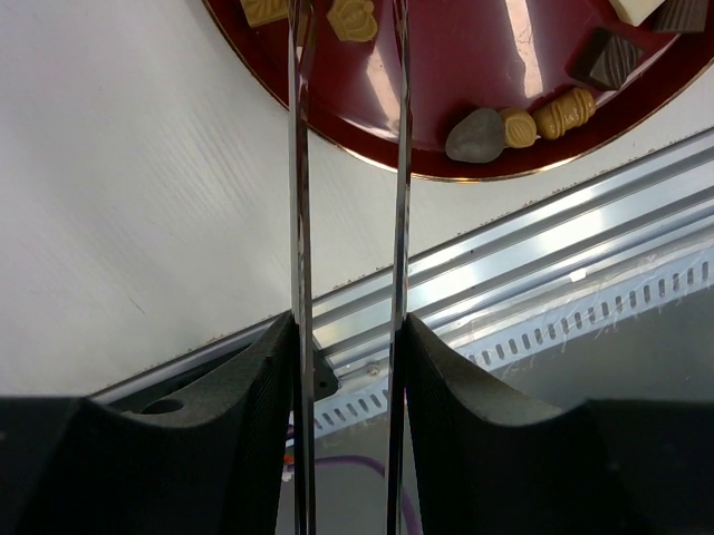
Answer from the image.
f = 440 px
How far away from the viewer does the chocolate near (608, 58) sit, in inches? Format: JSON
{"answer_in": 9.1}
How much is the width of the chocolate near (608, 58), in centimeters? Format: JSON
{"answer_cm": 2.8}
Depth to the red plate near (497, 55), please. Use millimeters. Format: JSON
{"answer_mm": 240}
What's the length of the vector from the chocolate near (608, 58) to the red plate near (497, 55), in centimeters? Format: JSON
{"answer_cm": 5.8}
